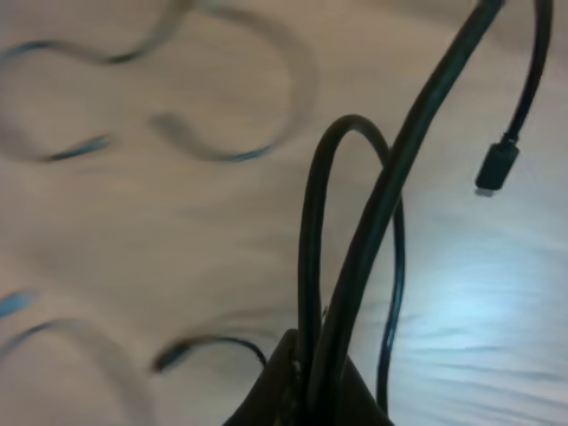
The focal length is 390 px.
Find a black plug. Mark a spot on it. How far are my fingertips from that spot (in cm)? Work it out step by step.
Where the fingertips would meet: pixel (310, 350), depth: about 9.5 cm
Black plug: pixel (504, 152), depth: about 32.6 cm
Forward = object depth - fingertip depth = 32.6 - 9.5 = 23.1 cm
Right of the fingertips: about 16.3 cm
Down from the fingertips: about -8.6 cm
Distance = sqrt(forward^2 + right^2 + down^2) = sqrt(23.1^2 + 16.3^2 + (-8.6)^2) = 29.6 cm
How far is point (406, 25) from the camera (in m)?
0.357
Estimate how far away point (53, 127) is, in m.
0.400
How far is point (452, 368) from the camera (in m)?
0.309
